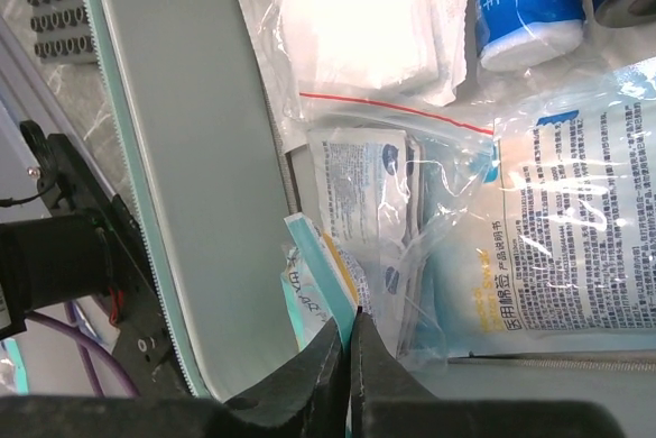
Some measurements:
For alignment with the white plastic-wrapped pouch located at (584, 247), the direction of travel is right.
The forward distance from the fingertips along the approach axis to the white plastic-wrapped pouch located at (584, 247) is 14 mm.
